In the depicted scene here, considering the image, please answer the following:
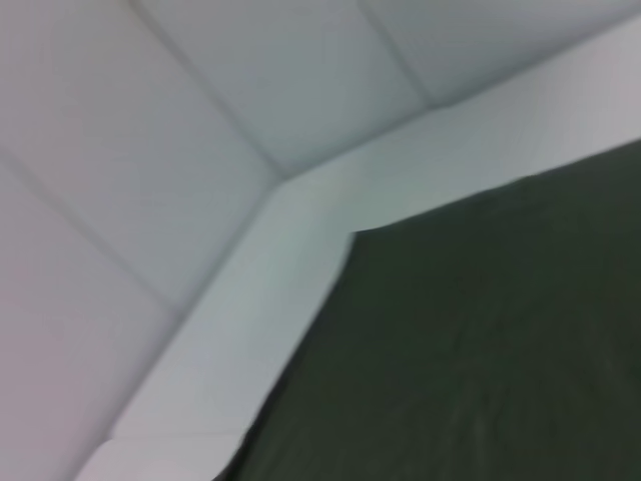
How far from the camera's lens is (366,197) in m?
0.894

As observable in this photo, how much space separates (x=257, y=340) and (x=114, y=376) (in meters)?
0.274

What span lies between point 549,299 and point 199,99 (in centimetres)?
81.8

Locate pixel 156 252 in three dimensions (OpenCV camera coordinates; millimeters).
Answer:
(-281, 16, 1006)

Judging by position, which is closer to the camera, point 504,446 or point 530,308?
point 504,446

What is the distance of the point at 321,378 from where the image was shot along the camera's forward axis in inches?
24.15

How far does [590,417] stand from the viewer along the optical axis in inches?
14.98

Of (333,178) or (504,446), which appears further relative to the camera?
(333,178)

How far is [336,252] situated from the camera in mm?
821

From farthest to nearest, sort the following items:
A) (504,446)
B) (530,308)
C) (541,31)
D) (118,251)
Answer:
(118,251) > (541,31) > (530,308) > (504,446)

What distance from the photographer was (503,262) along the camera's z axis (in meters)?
0.559

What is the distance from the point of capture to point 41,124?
2.948 ft

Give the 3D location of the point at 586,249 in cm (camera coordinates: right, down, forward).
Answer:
(21.3, 0.6, 50.0)

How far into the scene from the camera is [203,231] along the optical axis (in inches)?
42.66

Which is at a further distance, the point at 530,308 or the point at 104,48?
the point at 104,48

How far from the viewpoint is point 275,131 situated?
114.8cm

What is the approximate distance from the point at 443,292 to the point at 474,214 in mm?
116

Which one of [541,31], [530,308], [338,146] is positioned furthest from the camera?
[338,146]

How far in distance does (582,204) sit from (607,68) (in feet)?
0.829

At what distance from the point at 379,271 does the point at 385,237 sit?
0.225 feet

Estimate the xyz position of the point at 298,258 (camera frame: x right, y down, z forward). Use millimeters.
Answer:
(-41, 23, 893)

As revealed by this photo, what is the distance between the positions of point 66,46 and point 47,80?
0.229ft

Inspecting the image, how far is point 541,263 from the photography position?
0.524m
